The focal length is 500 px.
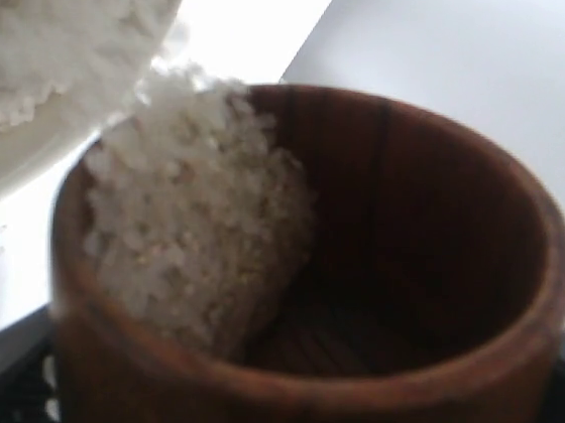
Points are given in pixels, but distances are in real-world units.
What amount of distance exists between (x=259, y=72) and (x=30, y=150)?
0.741ft

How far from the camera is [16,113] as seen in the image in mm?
117

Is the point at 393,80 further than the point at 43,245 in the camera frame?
Yes

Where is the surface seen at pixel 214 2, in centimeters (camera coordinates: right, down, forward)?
(-3.3, -10.0, 23.5)

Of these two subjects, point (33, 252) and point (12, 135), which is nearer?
point (12, 135)

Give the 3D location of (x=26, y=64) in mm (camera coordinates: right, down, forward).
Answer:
(-58, -33, 112)

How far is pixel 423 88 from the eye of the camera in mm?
365

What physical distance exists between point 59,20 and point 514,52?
0.328m

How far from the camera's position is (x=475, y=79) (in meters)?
0.356

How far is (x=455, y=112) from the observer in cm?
35.8

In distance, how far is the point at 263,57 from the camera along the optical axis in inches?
12.61

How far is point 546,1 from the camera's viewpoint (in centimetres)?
34.5

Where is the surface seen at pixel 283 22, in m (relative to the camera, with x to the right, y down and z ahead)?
(0.000, -0.121, 0.313)

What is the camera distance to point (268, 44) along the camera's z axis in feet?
1.030

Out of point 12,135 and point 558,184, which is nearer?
point 12,135

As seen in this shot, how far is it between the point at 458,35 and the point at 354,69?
0.255 ft

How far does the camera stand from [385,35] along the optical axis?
37.3cm

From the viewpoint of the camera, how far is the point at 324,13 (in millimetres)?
373

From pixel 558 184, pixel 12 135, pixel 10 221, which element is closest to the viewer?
pixel 12 135

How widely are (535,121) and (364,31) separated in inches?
5.44

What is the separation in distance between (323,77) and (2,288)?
0.855ft

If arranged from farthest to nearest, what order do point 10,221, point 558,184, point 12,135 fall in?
point 558,184 → point 10,221 → point 12,135
